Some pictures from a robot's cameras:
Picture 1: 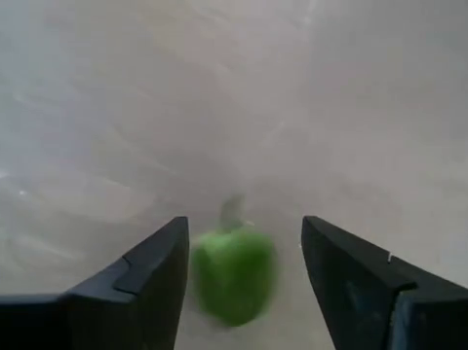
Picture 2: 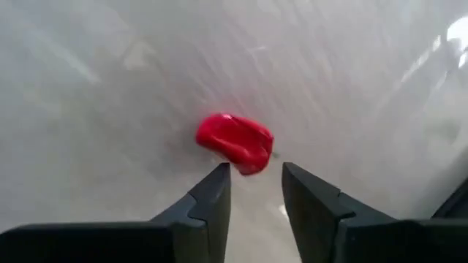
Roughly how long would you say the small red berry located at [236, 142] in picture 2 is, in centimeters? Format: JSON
{"result_cm": 3.7}
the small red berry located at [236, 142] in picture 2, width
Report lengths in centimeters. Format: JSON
{"result_cm": 2.1}
